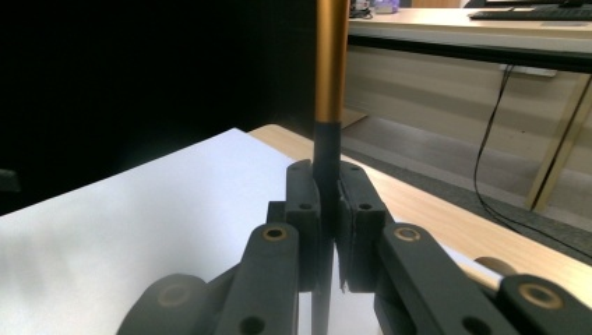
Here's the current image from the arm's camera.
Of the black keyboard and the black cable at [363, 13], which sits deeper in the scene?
the black cable
